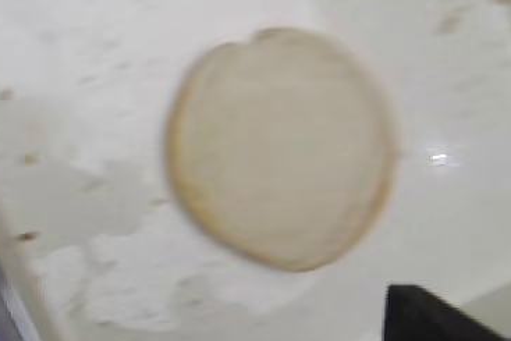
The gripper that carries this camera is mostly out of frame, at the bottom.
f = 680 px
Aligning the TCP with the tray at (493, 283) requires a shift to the right.
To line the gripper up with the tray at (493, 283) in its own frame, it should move 14.5 cm right and 8.0 cm down.
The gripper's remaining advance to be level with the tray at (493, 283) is 15.6 cm.
